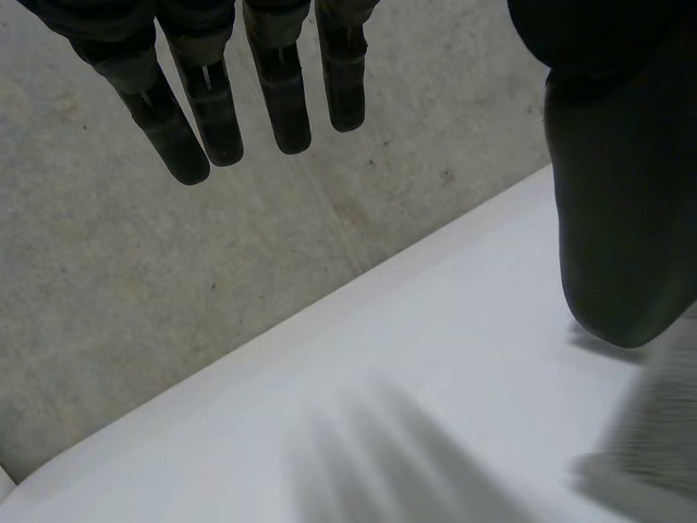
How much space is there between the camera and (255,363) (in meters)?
0.545

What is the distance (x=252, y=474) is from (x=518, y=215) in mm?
476

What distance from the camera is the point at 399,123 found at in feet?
2.261

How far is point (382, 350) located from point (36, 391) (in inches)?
19.61

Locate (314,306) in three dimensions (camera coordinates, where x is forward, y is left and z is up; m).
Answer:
(0.649, 0.053, -0.063)

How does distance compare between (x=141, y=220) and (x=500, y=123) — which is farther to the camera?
(x=500, y=123)

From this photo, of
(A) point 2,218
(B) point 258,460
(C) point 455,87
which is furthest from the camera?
(C) point 455,87

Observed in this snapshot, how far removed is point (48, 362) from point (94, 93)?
0.372 metres

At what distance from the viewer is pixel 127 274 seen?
1.970 ft

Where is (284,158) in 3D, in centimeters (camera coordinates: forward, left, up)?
(64.6, 9.8, 16.1)

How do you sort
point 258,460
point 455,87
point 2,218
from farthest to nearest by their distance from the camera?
1. point 455,87
2. point 2,218
3. point 258,460

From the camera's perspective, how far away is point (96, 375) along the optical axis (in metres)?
0.600

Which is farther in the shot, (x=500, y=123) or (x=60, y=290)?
(x=500, y=123)

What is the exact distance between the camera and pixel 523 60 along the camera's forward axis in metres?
0.741

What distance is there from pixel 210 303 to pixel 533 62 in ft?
2.236

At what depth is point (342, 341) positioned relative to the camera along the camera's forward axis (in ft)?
1.569

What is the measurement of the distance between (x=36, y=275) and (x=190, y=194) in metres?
0.228

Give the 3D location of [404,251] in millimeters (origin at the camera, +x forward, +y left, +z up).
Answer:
(699, -90, 23)

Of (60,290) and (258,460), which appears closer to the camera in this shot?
(258,460)

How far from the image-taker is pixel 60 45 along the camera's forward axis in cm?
55.5

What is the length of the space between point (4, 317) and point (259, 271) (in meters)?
0.339

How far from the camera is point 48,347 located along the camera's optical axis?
58.1 centimetres

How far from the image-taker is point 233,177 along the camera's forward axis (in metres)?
0.628
